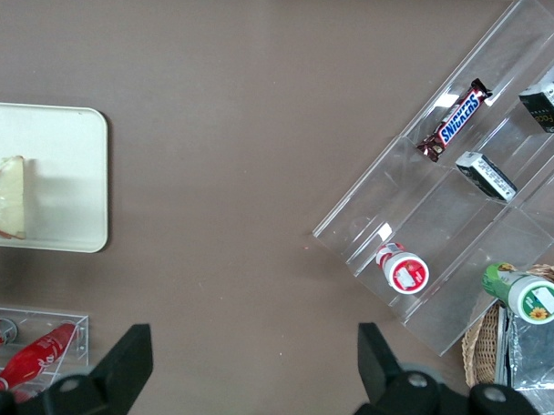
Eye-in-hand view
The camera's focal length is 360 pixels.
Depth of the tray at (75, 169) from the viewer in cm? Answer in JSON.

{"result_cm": 64.2}

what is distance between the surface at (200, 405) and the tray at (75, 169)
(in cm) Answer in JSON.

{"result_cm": 49.0}

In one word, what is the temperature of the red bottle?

Unknown

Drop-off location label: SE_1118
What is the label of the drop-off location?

The drop-off location label is SE_1118.

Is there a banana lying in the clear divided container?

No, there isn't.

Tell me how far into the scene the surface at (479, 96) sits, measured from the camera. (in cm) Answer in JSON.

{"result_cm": 51.9}

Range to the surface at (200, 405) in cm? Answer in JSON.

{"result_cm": 69.1}

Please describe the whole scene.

A plain brownish-grey surface is seen from above, with a clear divided container on the right holding a candy bar, small dark boxes and white-lidded containers. On the left are a pale tray with a light-coloured piece of food on it and a clear bin holding a red bottle. Two black gripper fingers reach in from the bottom edge.

